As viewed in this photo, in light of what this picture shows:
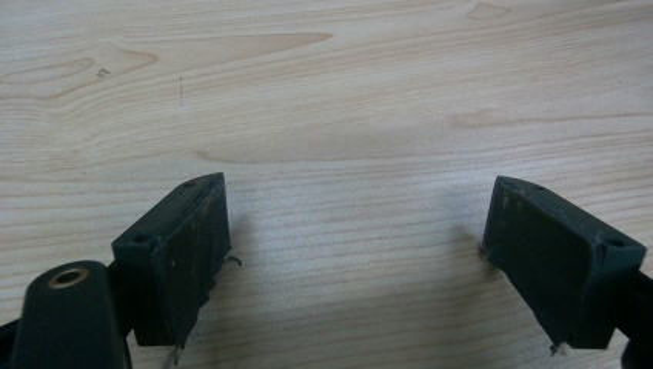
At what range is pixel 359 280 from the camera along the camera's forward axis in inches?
4.00

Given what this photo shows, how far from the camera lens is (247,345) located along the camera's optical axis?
94 mm

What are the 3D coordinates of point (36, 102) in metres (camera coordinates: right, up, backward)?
(-0.113, 0.032, -0.129)

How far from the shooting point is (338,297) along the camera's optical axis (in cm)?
9.9

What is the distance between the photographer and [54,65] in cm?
13.8

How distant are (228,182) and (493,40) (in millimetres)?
128

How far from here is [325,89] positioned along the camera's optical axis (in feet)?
0.434

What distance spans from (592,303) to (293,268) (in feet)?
0.239

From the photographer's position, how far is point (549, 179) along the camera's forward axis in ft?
0.381

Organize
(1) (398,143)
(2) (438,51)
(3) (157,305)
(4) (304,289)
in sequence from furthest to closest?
1. (2) (438,51)
2. (1) (398,143)
3. (4) (304,289)
4. (3) (157,305)

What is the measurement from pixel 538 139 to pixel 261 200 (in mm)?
104

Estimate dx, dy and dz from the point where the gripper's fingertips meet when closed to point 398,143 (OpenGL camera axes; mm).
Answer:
(17, 22, -9)

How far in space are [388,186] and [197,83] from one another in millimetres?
86

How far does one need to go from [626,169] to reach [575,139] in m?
0.019

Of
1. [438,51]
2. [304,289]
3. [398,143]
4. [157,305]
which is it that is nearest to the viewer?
[157,305]

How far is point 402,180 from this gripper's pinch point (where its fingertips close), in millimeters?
19

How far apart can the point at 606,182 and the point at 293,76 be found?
4.74 inches

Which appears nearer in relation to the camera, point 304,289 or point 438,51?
point 304,289

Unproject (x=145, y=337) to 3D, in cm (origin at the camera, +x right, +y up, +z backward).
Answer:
(-3.5, -3.0, -6.4)

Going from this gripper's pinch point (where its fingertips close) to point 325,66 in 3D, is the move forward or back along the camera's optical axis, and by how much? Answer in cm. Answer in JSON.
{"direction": "forward", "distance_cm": 2.4}

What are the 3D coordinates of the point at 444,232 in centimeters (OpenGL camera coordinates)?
(3.8, -1.6, -10.8)

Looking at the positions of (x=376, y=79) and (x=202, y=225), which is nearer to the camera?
(x=202, y=225)

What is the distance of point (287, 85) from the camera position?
133 mm

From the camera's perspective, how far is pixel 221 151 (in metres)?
0.120

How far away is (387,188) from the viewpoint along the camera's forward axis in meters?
0.115

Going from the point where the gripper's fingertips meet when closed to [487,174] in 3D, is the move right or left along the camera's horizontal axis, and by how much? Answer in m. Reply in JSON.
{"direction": "right", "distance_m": 0.047}
